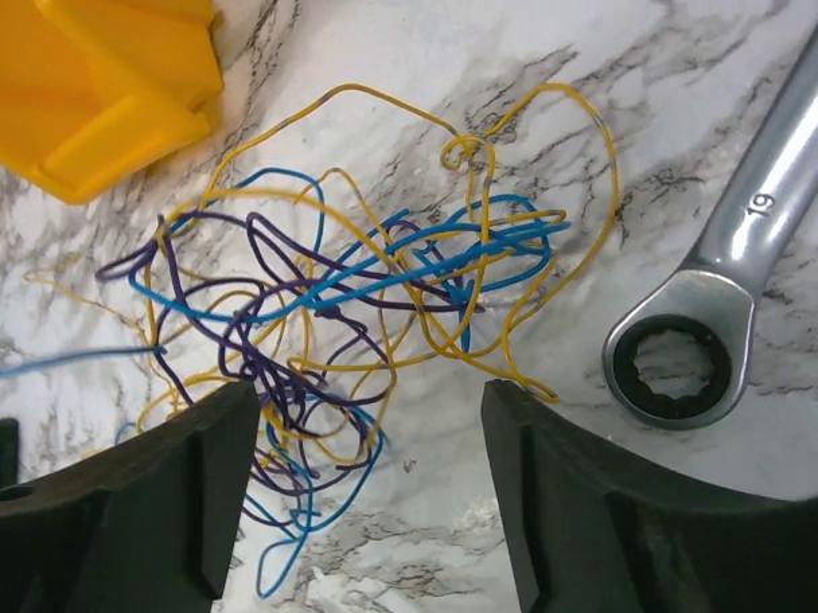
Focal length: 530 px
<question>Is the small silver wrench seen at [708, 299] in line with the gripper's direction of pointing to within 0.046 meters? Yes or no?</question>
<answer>No.</answer>
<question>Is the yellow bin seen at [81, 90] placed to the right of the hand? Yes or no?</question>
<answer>No.</answer>
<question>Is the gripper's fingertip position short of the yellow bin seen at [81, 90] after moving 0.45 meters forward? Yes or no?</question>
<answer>No.</answer>
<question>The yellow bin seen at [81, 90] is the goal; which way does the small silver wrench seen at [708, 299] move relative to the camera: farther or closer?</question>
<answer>farther</answer>
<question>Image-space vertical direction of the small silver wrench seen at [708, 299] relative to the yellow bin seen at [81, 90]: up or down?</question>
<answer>down</answer>
